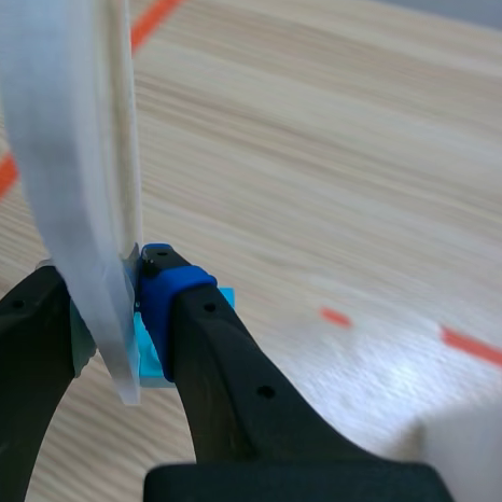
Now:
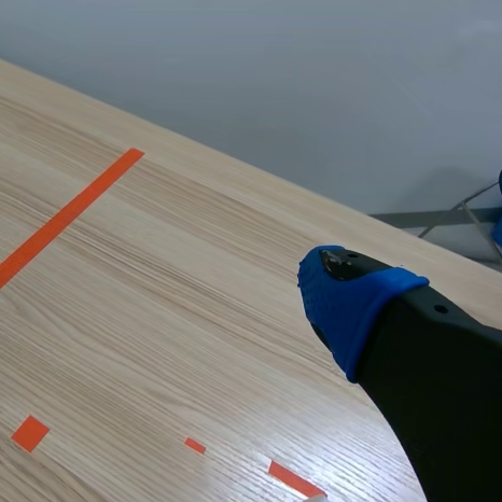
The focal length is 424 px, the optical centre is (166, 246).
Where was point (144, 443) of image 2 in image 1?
[268, 320]
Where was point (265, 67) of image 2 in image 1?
out of view
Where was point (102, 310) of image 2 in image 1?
[178, 168]
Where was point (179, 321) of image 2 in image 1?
[281, 172]
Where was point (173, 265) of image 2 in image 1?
[258, 108]
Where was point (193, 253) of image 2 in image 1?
[280, 93]
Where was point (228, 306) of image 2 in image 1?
[341, 149]
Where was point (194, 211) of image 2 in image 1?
[270, 46]
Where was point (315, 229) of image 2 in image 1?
[432, 52]
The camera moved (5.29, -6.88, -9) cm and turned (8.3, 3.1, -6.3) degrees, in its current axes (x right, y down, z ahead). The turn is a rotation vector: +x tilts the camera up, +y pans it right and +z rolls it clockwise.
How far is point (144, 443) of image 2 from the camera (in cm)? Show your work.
In image 1: (268, 320)
Lens distortion: small
Corrected for the turn = (268, 320) rotated by (-8.3, -3.1, 6.3) degrees = (235, 394)
Shift in x = 235 - 144 = 91 px
Pixels from centre = 235 - 166 = 69 px
Depth = (focal length * move right - pixels from centre * move ahead) / shift = (424 * 5.29 - 69 * (-9)) / 91 = (2242.96 - (-621)) / 91 = 2863.96 / 91 = 31.5 cm
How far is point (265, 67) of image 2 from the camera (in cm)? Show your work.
In image 1: out of view, so can't triangulate
Depth by eye ~ 101.3 cm
